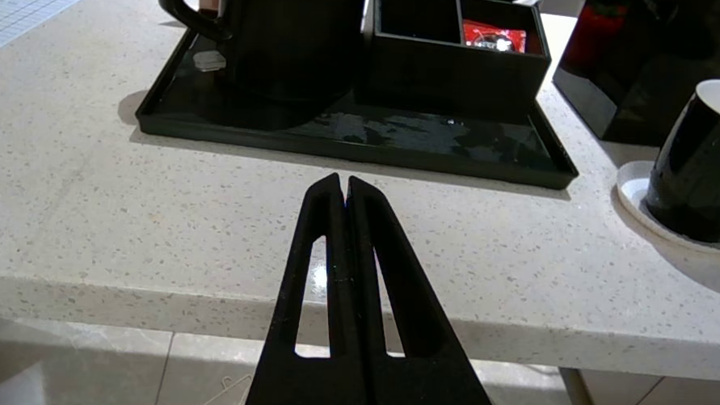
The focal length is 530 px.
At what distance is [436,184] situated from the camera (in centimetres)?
42.6

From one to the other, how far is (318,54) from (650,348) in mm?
327

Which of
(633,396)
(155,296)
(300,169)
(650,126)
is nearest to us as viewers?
(155,296)

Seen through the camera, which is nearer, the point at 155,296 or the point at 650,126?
the point at 155,296

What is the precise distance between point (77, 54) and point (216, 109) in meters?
0.17

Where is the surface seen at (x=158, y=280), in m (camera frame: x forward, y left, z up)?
(0.292, 0.115, -0.045)

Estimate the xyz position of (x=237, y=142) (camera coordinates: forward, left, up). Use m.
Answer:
(0.412, 0.097, 0.048)

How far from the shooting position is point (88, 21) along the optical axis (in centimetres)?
55.0

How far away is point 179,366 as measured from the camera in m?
1.22

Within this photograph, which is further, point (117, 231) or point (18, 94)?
point (18, 94)

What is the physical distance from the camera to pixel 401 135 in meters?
0.47

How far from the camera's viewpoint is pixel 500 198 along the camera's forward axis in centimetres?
42.5

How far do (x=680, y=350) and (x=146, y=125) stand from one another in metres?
0.40

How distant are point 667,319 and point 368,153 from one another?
0.23 m

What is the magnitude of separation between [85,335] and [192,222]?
1.10m

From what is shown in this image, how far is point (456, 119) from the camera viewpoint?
0.51m

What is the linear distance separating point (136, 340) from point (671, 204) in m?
1.18

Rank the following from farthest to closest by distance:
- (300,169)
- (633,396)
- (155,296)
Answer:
(633,396) → (300,169) → (155,296)

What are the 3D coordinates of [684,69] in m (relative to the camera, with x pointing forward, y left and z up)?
(0.493, -0.278, 0.114)

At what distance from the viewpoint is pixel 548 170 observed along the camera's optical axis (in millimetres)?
440

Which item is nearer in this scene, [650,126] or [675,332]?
[675,332]

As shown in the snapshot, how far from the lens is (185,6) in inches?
16.49

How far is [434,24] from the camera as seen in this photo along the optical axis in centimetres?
55.5
